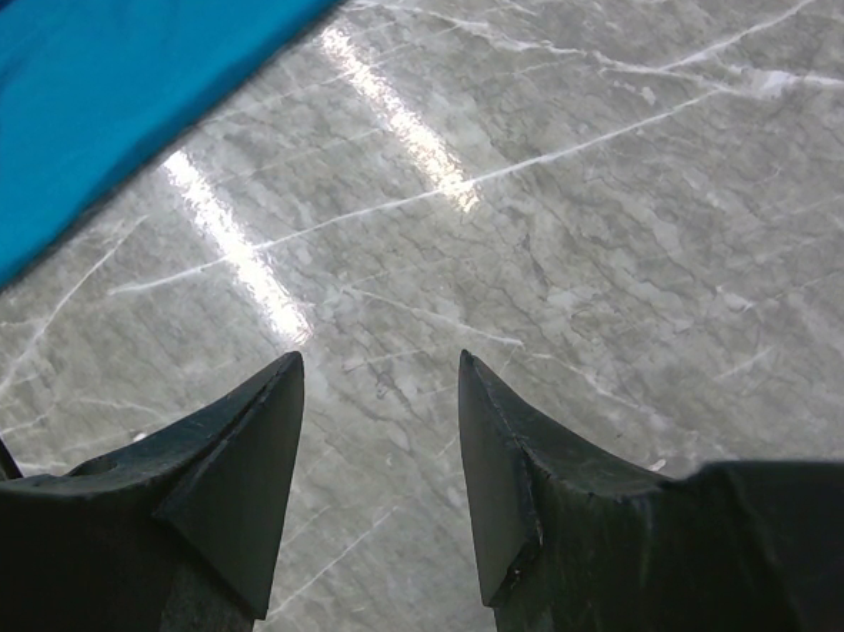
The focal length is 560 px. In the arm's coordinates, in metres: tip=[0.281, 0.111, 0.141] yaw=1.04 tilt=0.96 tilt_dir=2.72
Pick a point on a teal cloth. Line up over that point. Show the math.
Teal cloth: at (74, 64)
Going straight down, the gripper lands at: (434, 355)
Offset right in the image ≈ -0.205 m
Offset up in the image ≈ 0.165 m
Image right, in the arm's axes = (cos(yaw), sin(yaw)) = (cos(1.04), sin(1.04)) = (0.506, 0.862)
Image up, in the arm's axes = (-sin(yaw), cos(yaw)) = (-0.862, 0.506)
Move = offset right * image right + offset up * image up = -0.205 * (0.506, 0.862) + 0.165 * (-0.862, 0.506) = (-0.246, -0.093) m
Goal = tip + move = (0.281, 0.111) + (-0.246, -0.093) = (0.035, 0.018) m
Length of the move = sqrt((-0.246)^2 + (-0.093)^2) = 0.263 m
Lined up already (within 0.02 m)? 0.263 >= 0.02, so no
